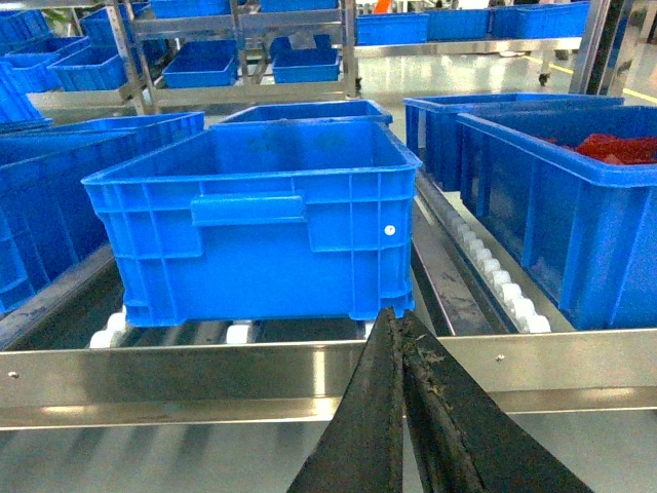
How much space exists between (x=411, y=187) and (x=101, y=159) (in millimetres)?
537

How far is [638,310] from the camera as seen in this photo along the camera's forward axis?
0.386 metres

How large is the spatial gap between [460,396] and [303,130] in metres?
0.749

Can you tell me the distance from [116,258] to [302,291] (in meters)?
0.190

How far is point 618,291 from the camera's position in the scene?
0.380 meters

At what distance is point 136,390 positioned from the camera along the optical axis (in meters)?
0.414

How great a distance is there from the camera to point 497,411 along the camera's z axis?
67 mm

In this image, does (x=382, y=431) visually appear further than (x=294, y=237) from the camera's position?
No

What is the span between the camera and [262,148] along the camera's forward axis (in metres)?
0.781

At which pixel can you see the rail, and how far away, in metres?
[186,381], 0.408 metres

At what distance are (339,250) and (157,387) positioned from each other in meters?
0.230

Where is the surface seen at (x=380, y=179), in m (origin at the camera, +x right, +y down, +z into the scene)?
(0.040, -0.066, 0.361)

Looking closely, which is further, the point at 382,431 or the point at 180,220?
the point at 180,220

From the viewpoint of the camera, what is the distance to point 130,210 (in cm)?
37.8

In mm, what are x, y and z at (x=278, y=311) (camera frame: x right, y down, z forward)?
(-59, 60, 435)

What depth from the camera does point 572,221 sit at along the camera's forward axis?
0.401m

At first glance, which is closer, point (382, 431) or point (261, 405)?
point (382, 431)

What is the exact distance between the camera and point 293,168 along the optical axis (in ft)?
2.549
